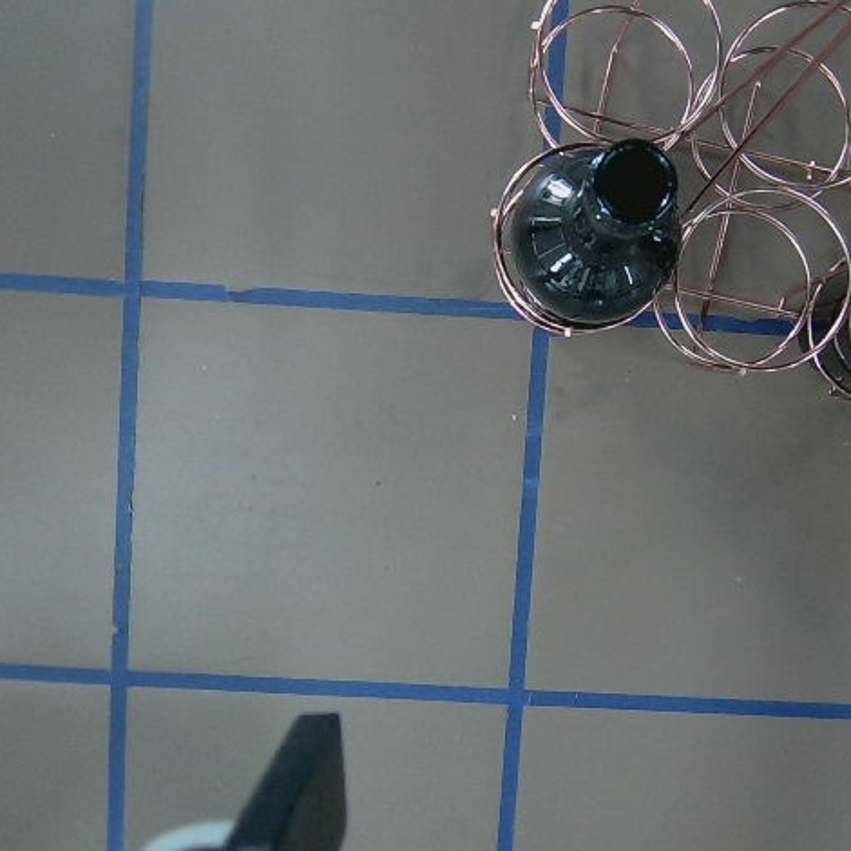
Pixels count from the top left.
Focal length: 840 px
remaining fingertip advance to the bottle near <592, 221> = 118 mm
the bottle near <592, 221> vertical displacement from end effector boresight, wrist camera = 111 mm up
